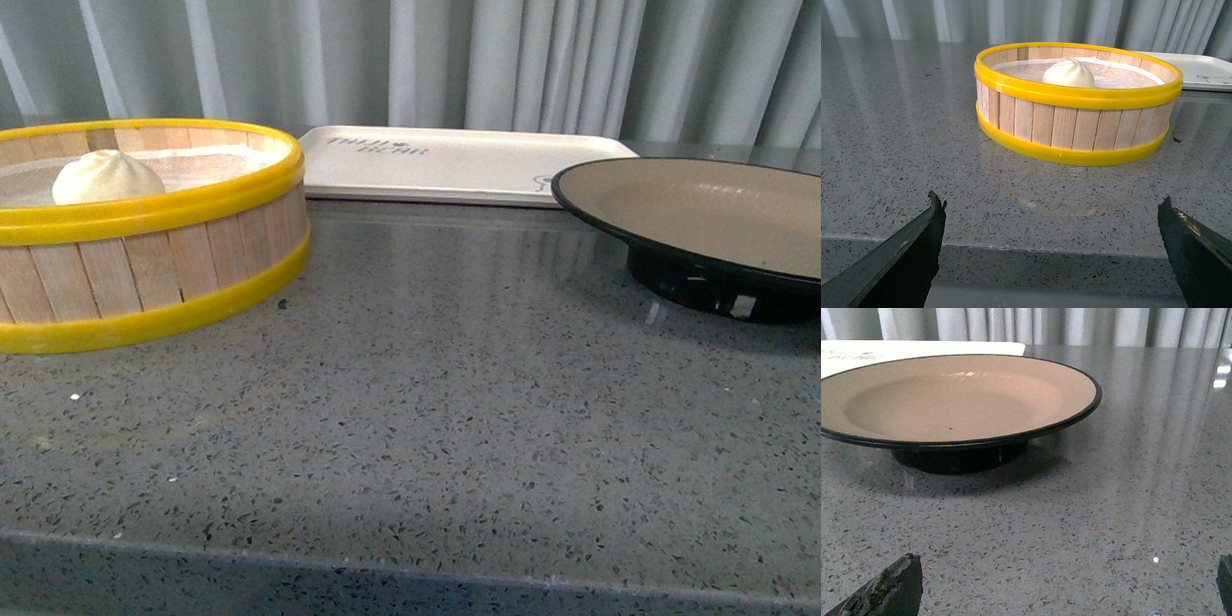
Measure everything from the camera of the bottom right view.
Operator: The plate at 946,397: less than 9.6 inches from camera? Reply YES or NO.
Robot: NO.
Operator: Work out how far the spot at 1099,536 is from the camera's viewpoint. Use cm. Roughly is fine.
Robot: 20
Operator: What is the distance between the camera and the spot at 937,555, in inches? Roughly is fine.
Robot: 7
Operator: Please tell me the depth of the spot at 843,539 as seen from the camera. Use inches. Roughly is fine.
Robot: 8
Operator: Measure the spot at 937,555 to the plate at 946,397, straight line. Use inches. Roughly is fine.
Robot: 8
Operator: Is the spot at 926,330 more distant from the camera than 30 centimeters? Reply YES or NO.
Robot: YES.
